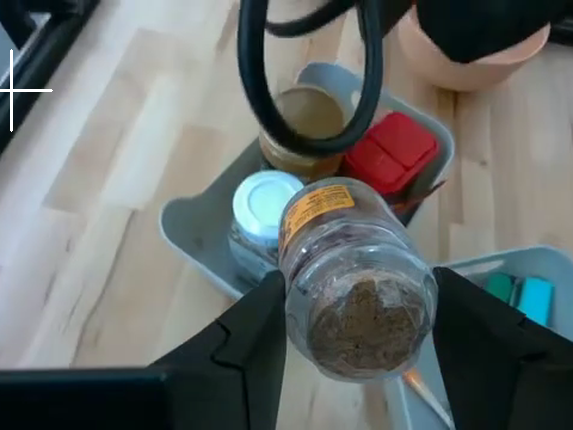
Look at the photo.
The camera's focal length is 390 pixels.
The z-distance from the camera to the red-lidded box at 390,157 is 27.2 cm.
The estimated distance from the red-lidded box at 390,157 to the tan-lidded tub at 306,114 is 7.0 cm.
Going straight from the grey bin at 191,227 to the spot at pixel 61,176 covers 14.5 cm.
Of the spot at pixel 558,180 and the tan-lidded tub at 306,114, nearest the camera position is the tan-lidded tub at 306,114.
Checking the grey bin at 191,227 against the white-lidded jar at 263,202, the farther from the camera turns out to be the grey bin.
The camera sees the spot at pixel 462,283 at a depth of 8.9 cm.
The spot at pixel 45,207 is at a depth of 33.9 cm.
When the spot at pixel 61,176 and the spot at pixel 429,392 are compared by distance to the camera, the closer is the spot at pixel 429,392.
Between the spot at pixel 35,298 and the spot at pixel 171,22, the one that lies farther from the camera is the spot at pixel 171,22.
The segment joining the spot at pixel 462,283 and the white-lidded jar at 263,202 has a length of 14.8 cm.
